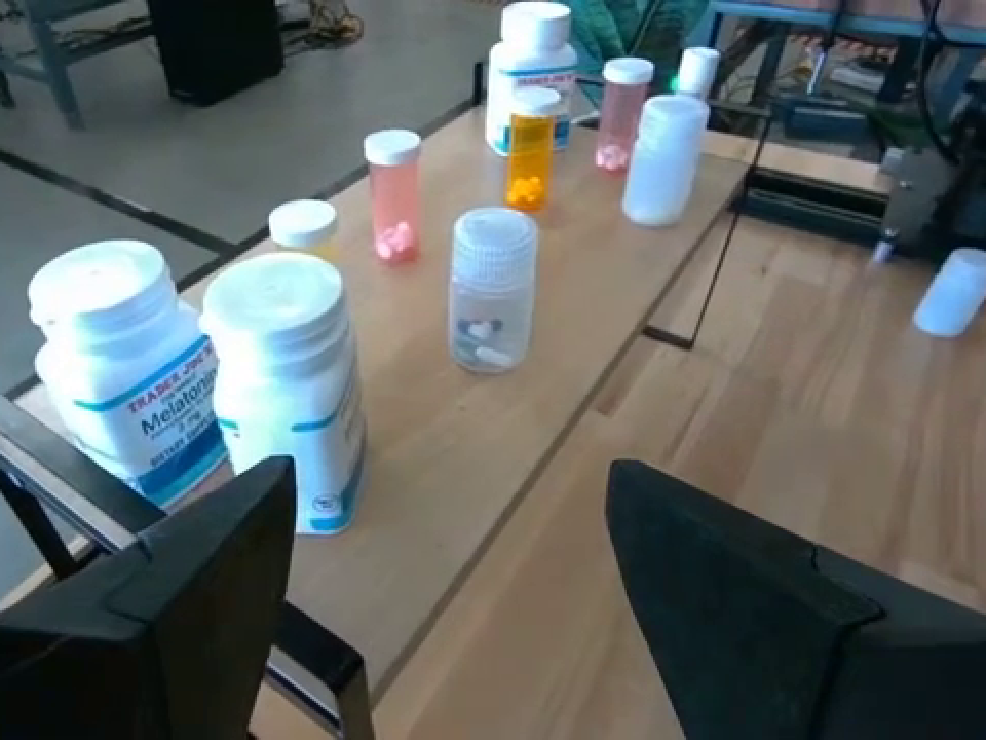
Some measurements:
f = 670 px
To line up with the yellow bottle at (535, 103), does the gripper go right or left?
A) right
B) left

A

Straight-line from the fingertips, is the white cap at (389, 144) at most 0.15 metres away?
A) Yes
B) No

B

